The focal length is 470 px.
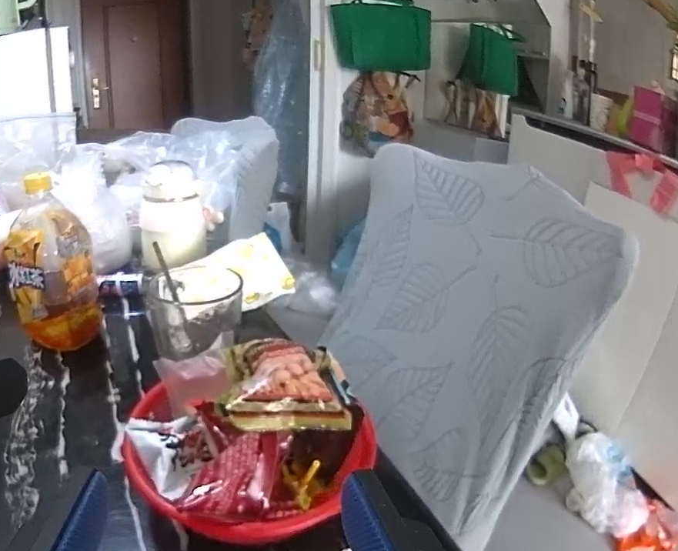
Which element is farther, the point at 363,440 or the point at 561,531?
the point at 561,531

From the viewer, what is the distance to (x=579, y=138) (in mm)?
1444

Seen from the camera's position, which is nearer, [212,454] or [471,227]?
[212,454]

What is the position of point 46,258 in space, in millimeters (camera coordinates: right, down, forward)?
(-286, -26, 407)

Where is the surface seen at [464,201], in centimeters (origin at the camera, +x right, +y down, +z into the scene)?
(18.2, -10.8, 66.0)

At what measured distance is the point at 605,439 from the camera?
1323 millimetres

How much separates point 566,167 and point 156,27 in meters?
3.37

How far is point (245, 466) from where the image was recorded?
0.25 m

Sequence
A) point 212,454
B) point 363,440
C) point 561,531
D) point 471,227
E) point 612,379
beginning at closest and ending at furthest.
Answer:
point 212,454 → point 363,440 → point 471,227 → point 561,531 → point 612,379

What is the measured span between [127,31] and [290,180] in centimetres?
231.5

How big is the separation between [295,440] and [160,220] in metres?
0.43

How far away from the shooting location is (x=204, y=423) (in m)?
0.28

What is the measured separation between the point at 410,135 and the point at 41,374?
6.458ft

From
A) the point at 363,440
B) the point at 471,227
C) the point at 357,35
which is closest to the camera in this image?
the point at 363,440

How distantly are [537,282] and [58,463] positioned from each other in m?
0.54

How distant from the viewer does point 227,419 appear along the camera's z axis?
26.3 centimetres

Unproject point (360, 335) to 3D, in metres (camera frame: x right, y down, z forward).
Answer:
(0.034, 0.091, 0.724)

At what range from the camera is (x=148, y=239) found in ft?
2.05

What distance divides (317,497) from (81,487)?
235mm

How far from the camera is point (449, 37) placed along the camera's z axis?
2.21 metres

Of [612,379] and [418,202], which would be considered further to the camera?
[612,379]

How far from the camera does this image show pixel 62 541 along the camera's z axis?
2.77 inches

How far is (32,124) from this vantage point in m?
0.66
